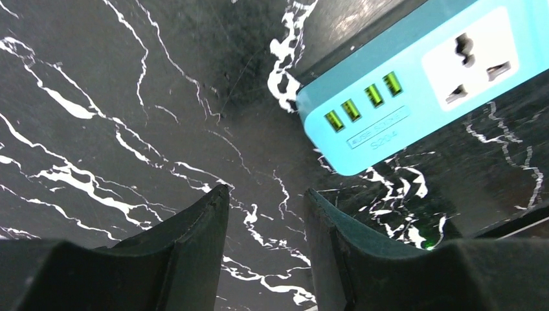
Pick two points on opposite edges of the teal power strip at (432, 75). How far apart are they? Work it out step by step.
Physical span ≈ 5.6 cm
Opposite edges: (401, 19), (456, 119)
Span in the image = √((456 − 401)² + (119 − 19)²) = 114 px
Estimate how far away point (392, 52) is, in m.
0.124
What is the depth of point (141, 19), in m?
0.138
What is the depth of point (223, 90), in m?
0.160
